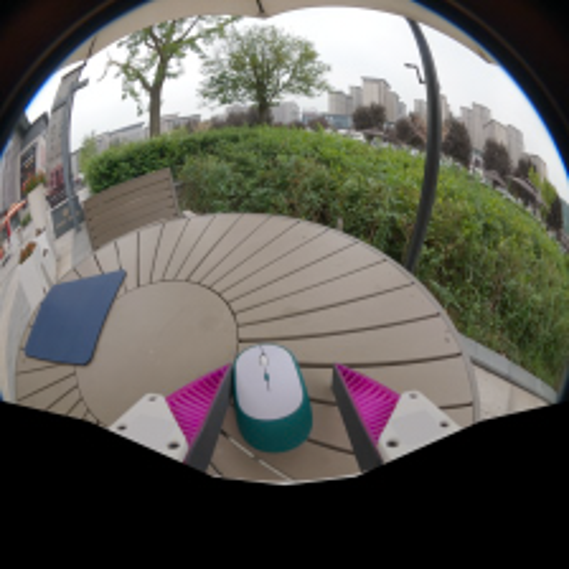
What's the camera depth reading for point (394, 209)? Estimated at 47.8 inches.
what is distance of point (415, 308) to the camera Roughly 10.4 inches from the viewpoint.
Please give distance of point (394, 209) from point (207, 237). That's roughly 47.9 inches.
closer one? point (161, 240) / point (209, 186) It's point (161, 240).
Point (207, 237) is how far from the camera? Its depth is about 16.6 inches.
